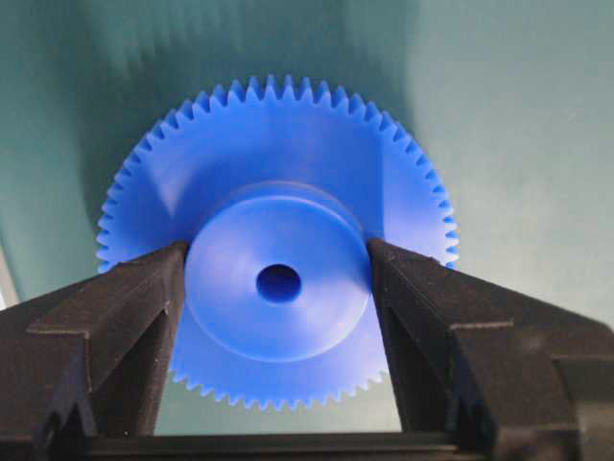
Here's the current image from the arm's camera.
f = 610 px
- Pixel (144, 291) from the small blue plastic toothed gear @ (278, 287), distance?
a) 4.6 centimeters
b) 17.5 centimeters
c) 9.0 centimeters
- a) 4.6 centimeters
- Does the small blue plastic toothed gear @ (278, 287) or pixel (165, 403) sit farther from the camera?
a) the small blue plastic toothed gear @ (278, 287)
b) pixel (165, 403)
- b) pixel (165, 403)
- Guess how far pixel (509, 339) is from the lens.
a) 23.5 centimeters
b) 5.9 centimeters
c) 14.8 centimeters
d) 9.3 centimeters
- d) 9.3 centimeters
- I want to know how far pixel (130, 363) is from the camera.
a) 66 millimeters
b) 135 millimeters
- b) 135 millimeters
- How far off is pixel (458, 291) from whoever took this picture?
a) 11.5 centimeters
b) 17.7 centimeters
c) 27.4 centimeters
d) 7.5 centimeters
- a) 11.5 centimeters
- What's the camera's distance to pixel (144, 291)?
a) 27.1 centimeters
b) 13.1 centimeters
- b) 13.1 centimeters
